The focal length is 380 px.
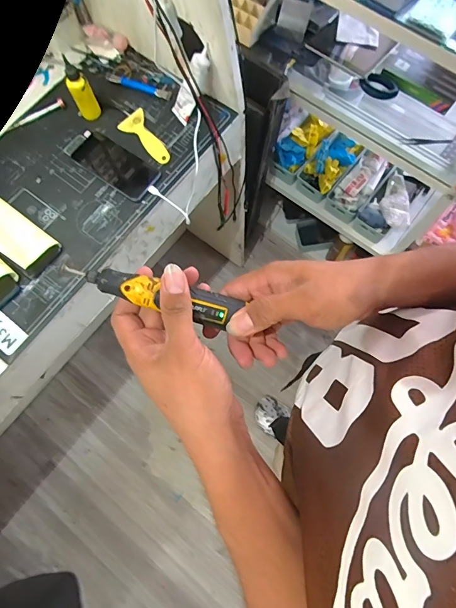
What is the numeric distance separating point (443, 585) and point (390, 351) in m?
0.160

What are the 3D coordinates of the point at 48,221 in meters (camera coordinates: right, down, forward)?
(-0.310, -0.143, 0.653)

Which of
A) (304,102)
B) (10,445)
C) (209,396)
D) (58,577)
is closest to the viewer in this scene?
(209,396)

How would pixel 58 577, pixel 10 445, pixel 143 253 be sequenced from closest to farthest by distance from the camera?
pixel 143 253 < pixel 58 577 < pixel 10 445

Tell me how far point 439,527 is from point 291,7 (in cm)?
112.2

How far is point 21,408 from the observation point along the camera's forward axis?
50.76 inches

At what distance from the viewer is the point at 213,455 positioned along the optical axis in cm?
27.5

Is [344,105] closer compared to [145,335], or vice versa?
[145,335]

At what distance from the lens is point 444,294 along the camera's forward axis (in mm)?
317

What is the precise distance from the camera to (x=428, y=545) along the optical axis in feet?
0.518

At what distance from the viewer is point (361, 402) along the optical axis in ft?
0.884

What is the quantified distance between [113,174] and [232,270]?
568mm

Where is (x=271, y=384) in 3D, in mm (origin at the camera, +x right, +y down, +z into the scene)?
(152, 283, 1335)

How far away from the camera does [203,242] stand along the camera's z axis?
4.726 feet

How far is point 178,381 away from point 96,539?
49.56 inches

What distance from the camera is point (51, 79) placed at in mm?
724

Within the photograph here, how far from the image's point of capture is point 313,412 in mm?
321

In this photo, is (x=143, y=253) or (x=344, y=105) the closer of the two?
(x=143, y=253)

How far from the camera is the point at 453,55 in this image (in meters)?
0.634

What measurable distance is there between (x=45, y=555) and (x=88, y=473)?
0.268 m

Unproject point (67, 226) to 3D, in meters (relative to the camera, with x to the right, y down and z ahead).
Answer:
(-0.275, -0.132, 0.651)

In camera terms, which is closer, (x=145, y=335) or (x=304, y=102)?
(x=145, y=335)

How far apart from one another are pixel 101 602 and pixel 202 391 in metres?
1.304
